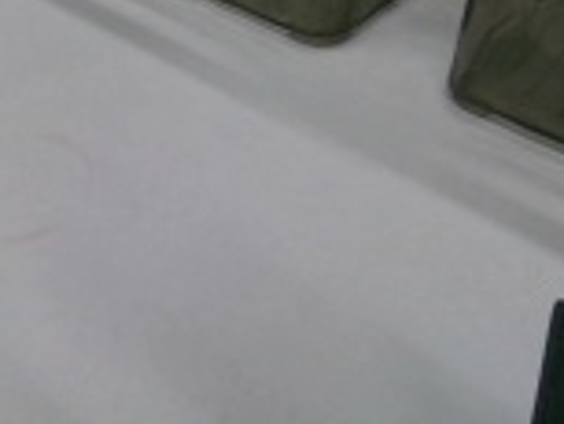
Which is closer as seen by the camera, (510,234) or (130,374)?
(130,374)

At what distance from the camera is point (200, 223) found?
18.3 cm

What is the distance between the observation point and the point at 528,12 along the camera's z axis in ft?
0.639

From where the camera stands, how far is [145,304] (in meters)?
0.166

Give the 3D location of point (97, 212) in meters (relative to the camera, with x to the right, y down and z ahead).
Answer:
(-0.043, 0.000, 0.184)

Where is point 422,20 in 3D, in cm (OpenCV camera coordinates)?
(3.8, -5.4, 24.3)

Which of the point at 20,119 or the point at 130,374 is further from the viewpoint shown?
the point at 20,119

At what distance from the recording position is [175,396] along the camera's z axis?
0.151m

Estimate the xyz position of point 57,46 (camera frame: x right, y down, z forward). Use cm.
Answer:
(-6.6, -4.9, 23.1)

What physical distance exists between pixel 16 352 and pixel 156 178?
57mm

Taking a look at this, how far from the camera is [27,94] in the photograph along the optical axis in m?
0.215

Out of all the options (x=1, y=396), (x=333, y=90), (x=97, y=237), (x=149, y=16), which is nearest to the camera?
(x=1, y=396)

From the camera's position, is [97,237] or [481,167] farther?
[481,167]

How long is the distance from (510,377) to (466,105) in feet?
0.269

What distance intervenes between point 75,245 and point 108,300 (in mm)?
18

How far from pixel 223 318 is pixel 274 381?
0.059ft

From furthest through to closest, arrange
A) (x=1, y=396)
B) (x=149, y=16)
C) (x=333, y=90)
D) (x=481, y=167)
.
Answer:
(x=149, y=16)
(x=333, y=90)
(x=481, y=167)
(x=1, y=396)

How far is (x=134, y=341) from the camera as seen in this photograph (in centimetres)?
15.9

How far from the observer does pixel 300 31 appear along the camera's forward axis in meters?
0.233

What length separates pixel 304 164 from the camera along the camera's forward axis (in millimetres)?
198

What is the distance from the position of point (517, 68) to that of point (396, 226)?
50 mm

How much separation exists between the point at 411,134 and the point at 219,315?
0.238ft

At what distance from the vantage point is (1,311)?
16.3cm
